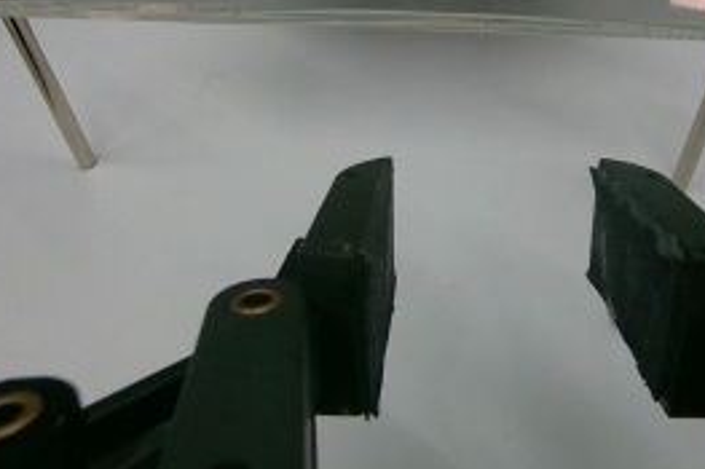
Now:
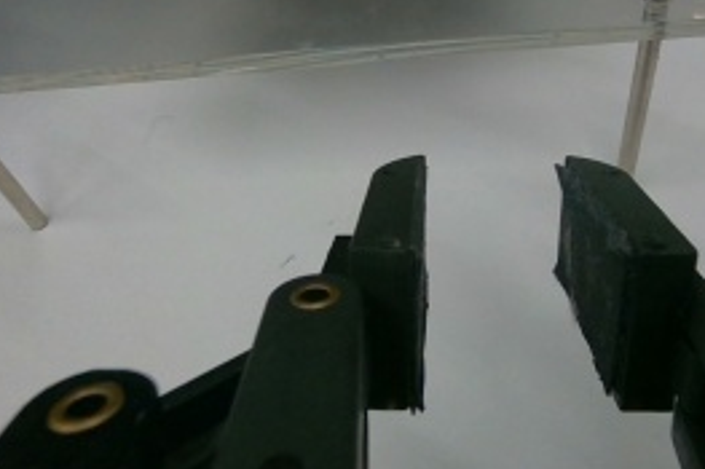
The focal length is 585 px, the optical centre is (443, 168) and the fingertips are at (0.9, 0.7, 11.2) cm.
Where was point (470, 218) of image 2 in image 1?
[499, 215]
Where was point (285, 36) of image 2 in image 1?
out of view
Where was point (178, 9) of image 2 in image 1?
out of view
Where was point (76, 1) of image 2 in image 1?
out of view
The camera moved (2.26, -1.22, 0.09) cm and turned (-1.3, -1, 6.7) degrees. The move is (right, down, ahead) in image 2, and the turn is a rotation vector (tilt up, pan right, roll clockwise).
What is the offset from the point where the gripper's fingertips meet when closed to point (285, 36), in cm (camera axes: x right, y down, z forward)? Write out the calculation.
In image 1: out of view, so can't triangulate
Estimated depth ≈ 15.8 cm
Right of the camera = (x − centre x) × depth ÷ focal length = (285 − 443) × 15.8 ÷ 585 = -4.3 cm
Down from the camera = (y − centre y) × depth ÷ focal length = (36 − 168) × 15.8 ÷ 585 = -3.6 cm
From the fingertips = (right, down, depth) − fingertips = (-4.3, -3.6, 15.8) − (0.9, 0.7, 11.2) = (-5.2, -4.3, 4.6) cm
If I closed now, would that point be between the fingertips? no
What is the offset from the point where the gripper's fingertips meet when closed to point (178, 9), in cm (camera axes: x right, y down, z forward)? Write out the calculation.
In image 1: out of view, so can't triangulate
Estimated depth ≈ 18.2 cm
Right of the camera = (x − centre x) × depth ÷ focal length = (178 − 443) × 18.2 ÷ 585 = -8.2 cm
Down from the camera = (y − centre y) × depth ÷ focal length = (9 − 168) × 18.2 ÷ 585 = -4.9 cm
From the fingertips = (right, down, depth) − fingertips = (-8.2, -4.9, 18.2) − (0.9, 0.7, 11.2) = (-9.1, -5.6, 7.0) cm
If I closed now, would that point be between the fingertips? no
